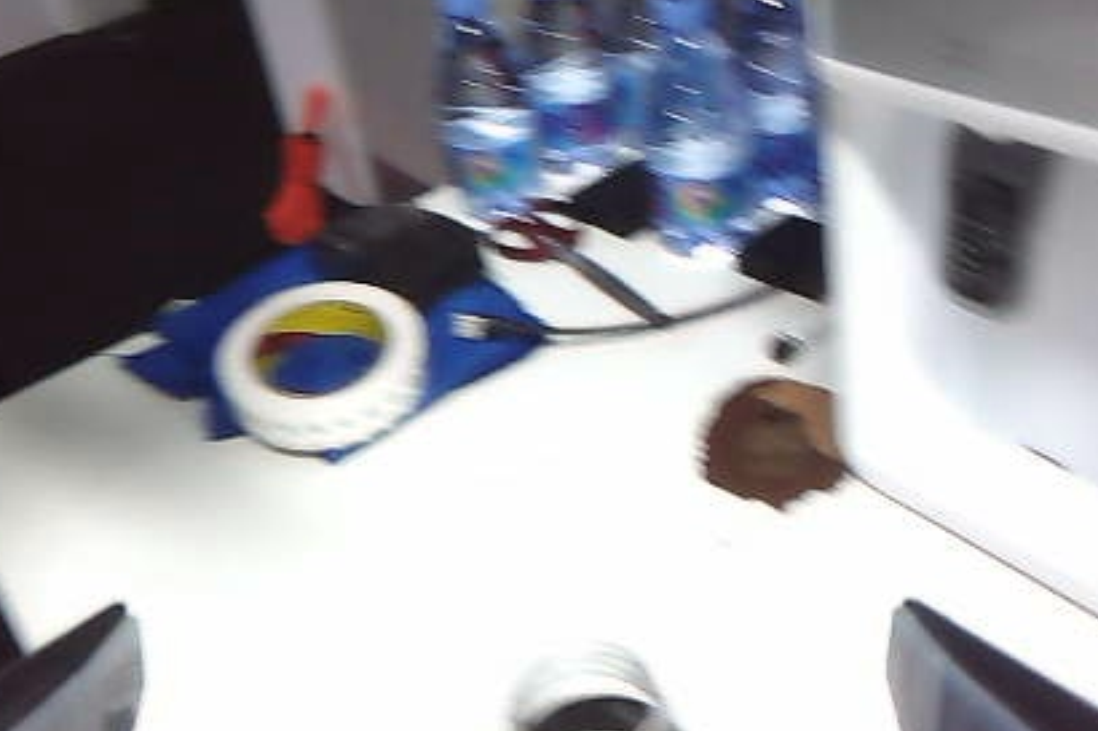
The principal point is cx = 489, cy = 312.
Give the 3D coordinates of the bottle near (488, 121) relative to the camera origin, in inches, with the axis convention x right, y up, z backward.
0.0, 5.5, -34.7
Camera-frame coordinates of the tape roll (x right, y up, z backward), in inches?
-3.1, -2.3, -26.6
